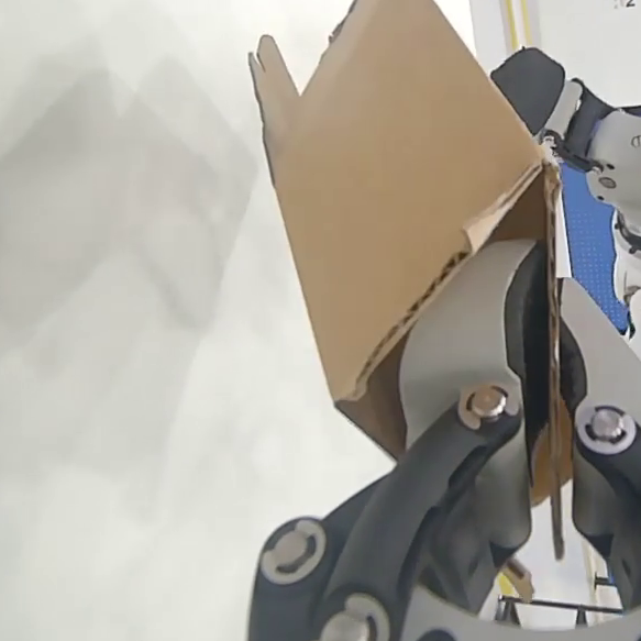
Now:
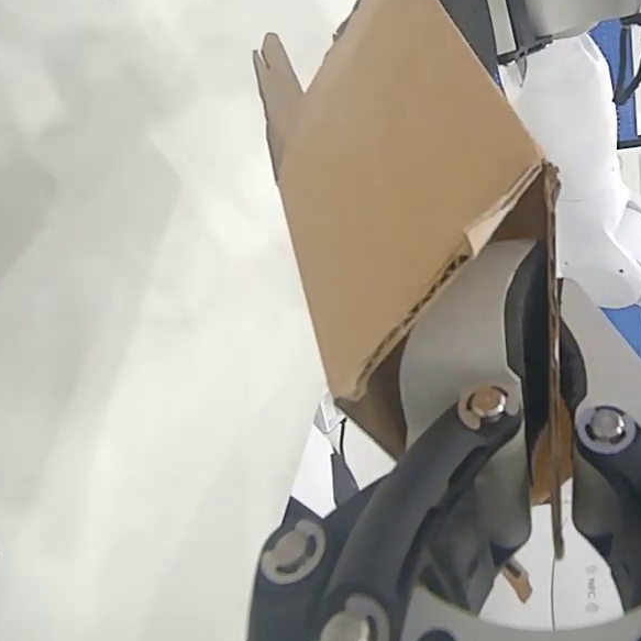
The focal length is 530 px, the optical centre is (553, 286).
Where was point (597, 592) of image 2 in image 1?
out of view
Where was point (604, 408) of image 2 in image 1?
on the gripper
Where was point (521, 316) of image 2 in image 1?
on the gripper
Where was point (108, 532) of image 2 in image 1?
out of view
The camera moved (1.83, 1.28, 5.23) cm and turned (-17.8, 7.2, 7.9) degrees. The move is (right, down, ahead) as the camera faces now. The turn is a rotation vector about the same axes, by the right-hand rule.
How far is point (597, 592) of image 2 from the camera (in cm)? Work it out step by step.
Match in image 1: out of view, so can't triangulate
Estimated depth ≈ 47.3 cm
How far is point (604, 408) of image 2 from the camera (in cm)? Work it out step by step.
Match in image 1: it moves with the camera, so can't triangulate
Estimated depth ≈ 9.2 cm
